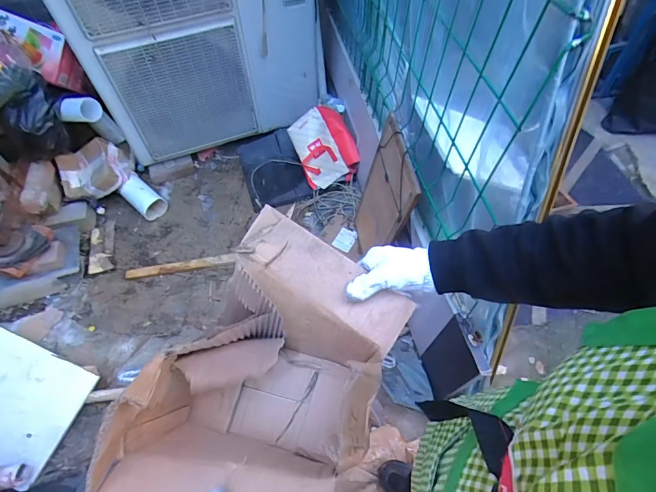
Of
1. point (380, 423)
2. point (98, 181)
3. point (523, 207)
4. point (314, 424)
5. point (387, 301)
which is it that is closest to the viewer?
point (387, 301)

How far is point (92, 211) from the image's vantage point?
1722mm

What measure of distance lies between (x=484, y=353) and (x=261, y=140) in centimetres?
149.9

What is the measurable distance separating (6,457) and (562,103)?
5.708ft

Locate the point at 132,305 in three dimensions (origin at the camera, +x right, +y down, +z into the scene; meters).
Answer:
(-0.788, 0.239, 1.516)

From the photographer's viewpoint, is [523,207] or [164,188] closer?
[523,207]

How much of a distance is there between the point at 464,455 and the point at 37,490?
4.800ft

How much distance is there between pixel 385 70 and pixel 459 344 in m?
0.920

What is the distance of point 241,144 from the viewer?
1.993 meters

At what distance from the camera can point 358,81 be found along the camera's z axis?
5.371 ft

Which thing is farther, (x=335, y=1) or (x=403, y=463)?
(x=335, y=1)

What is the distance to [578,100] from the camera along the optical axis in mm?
558

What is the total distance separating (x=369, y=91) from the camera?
149.3 centimetres

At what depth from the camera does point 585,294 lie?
0.391 m

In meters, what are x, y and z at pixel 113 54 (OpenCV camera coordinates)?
(-0.794, -0.708, 1.390)

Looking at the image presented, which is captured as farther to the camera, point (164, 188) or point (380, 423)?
point (164, 188)

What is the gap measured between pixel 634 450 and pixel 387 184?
1123 millimetres

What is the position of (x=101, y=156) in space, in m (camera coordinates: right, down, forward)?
(-1.019, -0.400, 1.687)

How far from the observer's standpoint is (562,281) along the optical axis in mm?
392

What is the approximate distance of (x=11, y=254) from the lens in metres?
1.357

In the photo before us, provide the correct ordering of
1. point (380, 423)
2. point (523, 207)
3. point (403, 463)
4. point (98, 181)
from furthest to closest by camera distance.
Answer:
point (98, 181), point (380, 423), point (403, 463), point (523, 207)

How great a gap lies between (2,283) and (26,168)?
49.3 cm

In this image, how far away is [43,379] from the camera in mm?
1260
